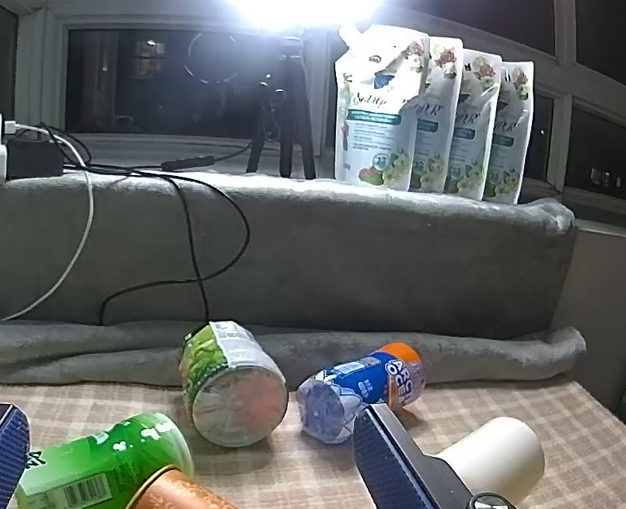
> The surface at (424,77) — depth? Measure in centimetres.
60.5 centimetres
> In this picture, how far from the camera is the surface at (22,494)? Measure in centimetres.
21.2 centimetres
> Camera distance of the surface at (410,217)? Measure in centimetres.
52.4 centimetres
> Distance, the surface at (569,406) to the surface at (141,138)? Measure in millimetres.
1107 millimetres
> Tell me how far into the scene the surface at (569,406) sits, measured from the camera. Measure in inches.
20.0 inches
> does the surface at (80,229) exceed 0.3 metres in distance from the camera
Yes
